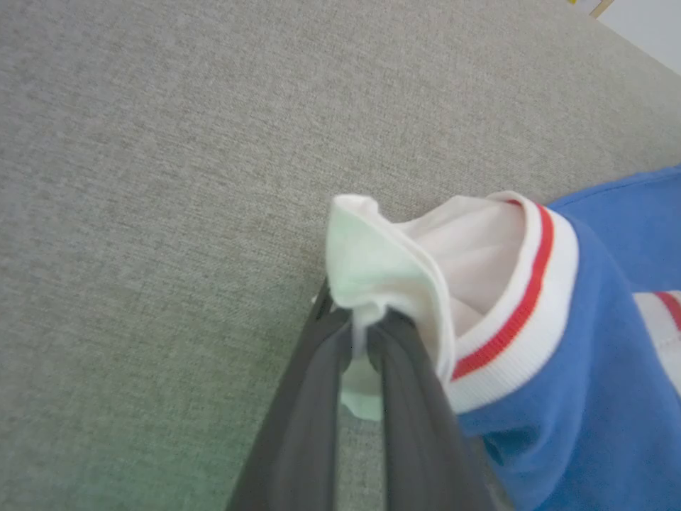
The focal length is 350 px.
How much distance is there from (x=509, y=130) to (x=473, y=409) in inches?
5.50

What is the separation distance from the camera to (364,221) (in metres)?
0.082

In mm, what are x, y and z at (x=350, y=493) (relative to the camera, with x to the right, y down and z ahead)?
(3, 74, 108)

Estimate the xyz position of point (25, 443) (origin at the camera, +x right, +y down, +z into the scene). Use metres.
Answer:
(-0.083, 0.050, 0.089)

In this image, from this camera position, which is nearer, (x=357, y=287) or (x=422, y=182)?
(x=357, y=287)

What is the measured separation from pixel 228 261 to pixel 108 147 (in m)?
0.054

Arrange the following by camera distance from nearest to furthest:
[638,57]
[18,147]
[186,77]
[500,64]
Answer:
[18,147] → [186,77] → [500,64] → [638,57]

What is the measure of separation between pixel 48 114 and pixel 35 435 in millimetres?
97

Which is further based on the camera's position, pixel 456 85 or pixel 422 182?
pixel 456 85

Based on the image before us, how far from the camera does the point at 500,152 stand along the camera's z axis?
0.529 ft

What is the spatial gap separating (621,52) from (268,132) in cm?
30.2

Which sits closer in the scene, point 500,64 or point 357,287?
point 357,287

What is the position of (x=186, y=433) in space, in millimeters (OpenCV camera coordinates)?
(-44, 51, 100)

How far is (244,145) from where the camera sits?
12.5 cm

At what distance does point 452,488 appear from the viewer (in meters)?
0.050

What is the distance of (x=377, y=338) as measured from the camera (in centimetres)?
7.7

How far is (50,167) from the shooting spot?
10.5cm

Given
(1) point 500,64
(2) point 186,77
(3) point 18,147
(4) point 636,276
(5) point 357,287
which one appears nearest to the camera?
(5) point 357,287

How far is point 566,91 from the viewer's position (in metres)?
0.198

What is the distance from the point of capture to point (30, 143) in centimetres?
10.5

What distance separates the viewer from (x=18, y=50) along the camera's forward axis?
112 millimetres

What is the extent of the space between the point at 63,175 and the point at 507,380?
14.1 cm
